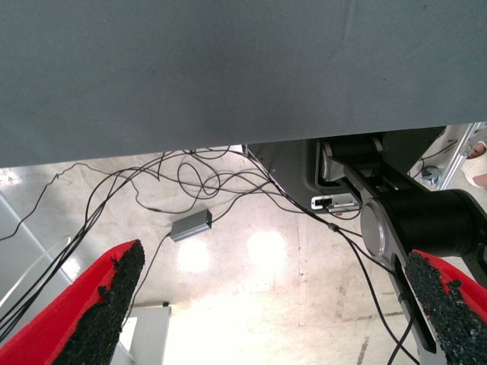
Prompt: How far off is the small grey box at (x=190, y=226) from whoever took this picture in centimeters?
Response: 141 cm

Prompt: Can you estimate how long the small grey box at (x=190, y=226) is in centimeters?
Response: 21 cm

